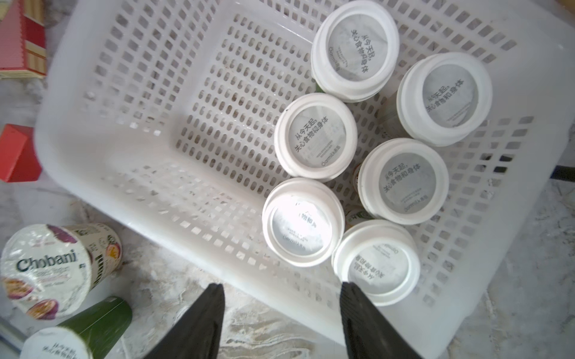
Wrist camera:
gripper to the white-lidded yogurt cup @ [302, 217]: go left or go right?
right
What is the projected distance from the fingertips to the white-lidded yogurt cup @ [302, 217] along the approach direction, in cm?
7.6
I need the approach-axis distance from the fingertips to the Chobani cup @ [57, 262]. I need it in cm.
8.7
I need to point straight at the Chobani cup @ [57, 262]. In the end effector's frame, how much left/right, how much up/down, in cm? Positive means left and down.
23.6, 7.8
